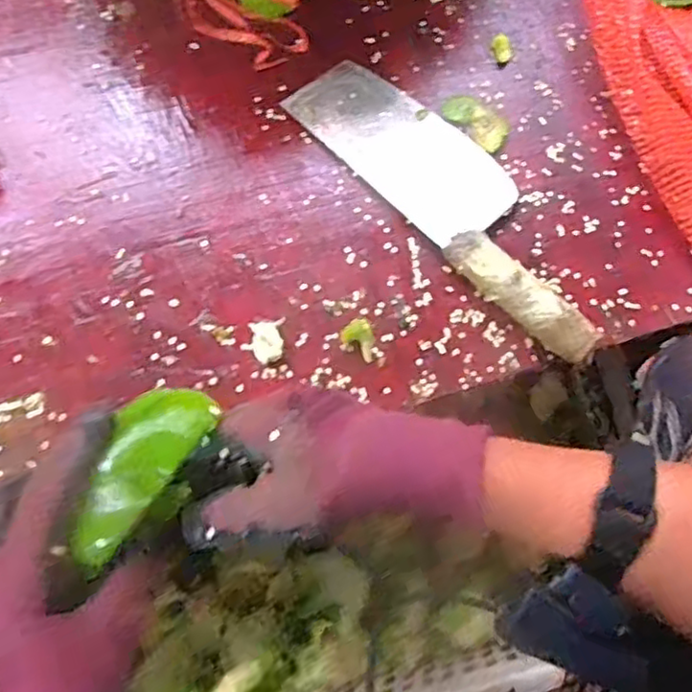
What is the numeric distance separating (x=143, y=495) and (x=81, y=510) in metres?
0.03

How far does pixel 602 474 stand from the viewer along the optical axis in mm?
330

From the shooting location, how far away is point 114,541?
0.35 meters

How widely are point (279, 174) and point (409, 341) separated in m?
0.18

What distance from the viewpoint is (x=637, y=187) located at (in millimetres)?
498

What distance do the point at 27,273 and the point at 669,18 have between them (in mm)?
571

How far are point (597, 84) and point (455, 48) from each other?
0.440ft

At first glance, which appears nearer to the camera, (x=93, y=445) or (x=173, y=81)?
(x=93, y=445)

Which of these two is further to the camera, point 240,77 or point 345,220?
point 240,77

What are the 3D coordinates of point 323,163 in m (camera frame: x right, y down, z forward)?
(-0.018, -0.151, 0.530)

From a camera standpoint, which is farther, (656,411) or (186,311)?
(186,311)

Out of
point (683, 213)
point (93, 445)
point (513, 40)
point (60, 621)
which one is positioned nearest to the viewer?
point (60, 621)

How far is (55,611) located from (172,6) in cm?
45.8

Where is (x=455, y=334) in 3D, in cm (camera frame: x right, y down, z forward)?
(8.2, -1.0, 48.4)

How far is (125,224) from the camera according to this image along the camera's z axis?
1.754 feet

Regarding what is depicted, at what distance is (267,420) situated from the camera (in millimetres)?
370

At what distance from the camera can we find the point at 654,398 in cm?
38.9

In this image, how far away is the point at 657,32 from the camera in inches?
19.83

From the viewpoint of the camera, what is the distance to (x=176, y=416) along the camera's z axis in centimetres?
37.0

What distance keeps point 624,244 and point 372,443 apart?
10.96 inches

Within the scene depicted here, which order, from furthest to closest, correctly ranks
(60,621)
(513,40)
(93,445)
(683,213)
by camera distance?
(513,40) > (683,213) > (93,445) > (60,621)

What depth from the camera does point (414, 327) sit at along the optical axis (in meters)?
0.49

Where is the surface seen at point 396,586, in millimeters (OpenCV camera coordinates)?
(48, 189, 593)
